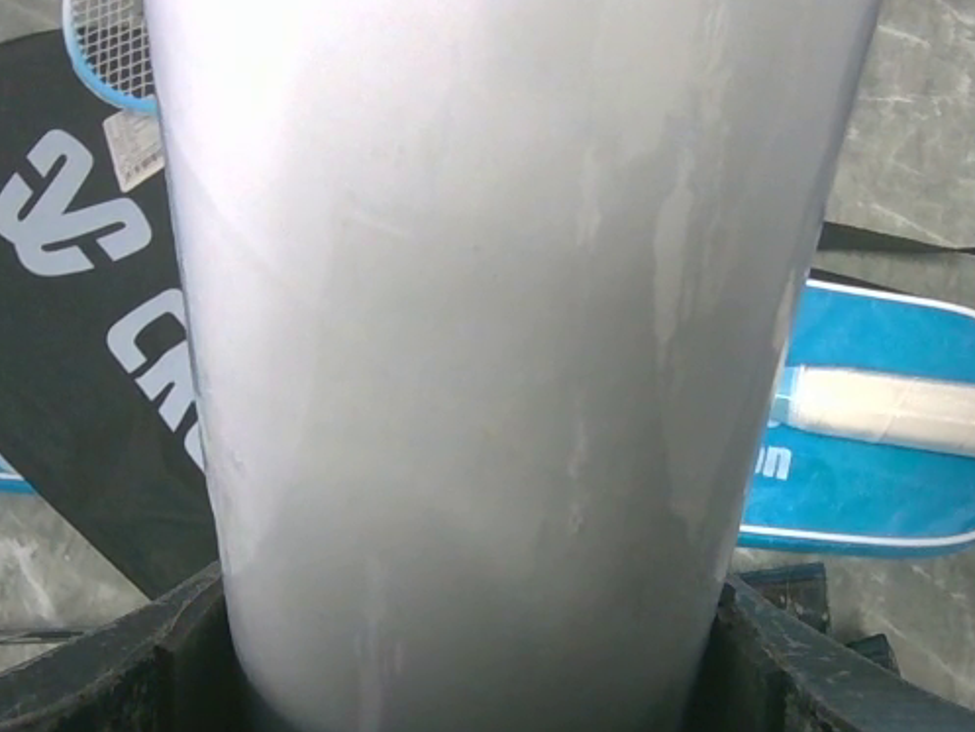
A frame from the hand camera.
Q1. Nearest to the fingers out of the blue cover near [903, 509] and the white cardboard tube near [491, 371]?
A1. The white cardboard tube is nearest.

